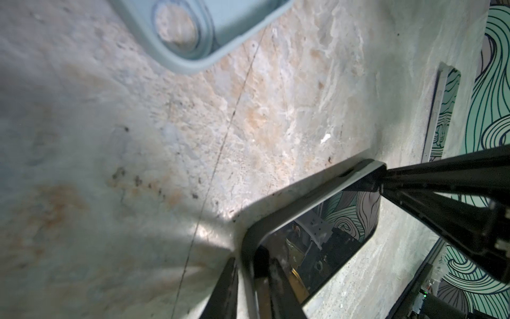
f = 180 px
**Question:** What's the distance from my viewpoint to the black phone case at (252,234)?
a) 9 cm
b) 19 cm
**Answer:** a

